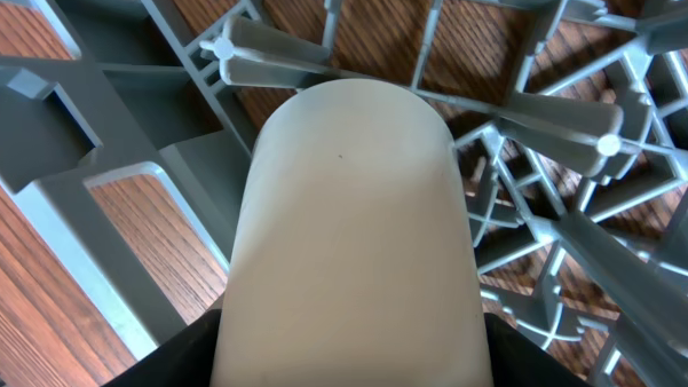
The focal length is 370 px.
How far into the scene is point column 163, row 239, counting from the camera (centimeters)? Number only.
20.5
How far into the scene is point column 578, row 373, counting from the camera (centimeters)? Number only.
17.1
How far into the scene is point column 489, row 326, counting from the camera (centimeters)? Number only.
8.4
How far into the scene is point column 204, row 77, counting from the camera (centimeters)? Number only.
16.1
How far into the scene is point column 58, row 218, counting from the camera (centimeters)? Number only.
8.7
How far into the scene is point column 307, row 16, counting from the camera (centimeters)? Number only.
15.9
